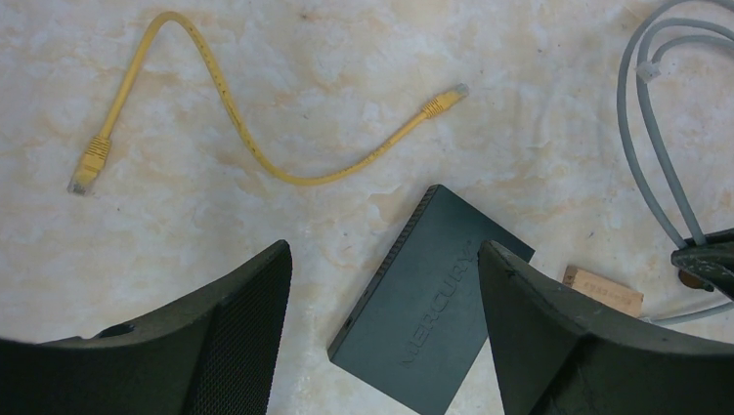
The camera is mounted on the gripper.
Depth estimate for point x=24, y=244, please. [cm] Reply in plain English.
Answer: The depth is 30.2 cm.
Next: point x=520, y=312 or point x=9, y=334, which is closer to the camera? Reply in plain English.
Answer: Point x=520, y=312.
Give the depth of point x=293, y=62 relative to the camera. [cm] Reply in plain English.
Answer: Close to 34.0 cm.
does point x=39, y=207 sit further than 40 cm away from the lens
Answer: Nope
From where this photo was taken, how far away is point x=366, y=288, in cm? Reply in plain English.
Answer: Around 34.3 cm.
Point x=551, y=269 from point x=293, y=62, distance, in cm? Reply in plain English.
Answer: I'd say 28.6 cm.
